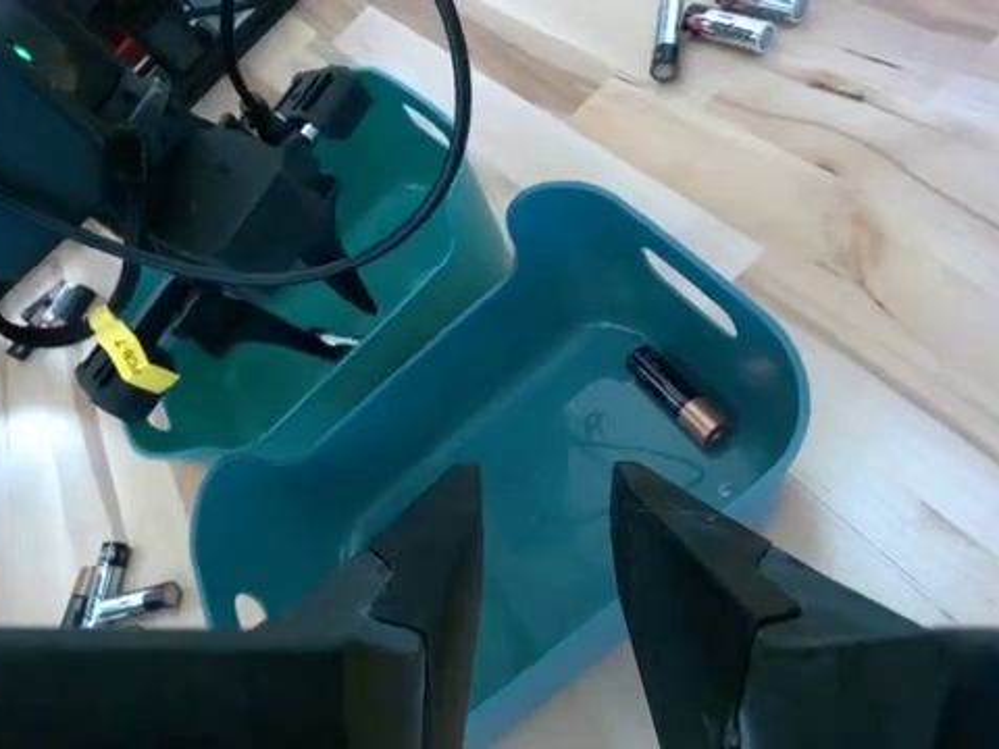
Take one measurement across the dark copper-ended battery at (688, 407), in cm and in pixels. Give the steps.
True span: about 5.1 cm
Edge pixels: (633, 352), (722, 440)
Apparent span = sqrt((722 - 633)^2 + (440 - 352)^2) = 125 px
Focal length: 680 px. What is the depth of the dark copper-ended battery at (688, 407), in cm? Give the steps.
Depth = focal length * true span / apparent span = 680 * 5.1 / 125 = 27.7 cm
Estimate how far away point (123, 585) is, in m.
0.383
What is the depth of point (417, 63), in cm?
47.5
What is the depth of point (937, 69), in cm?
28.6
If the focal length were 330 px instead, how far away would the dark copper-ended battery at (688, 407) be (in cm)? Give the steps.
Depth = focal length * true span / apparent span = 330 * 5.1 / 125 = 13.5 cm
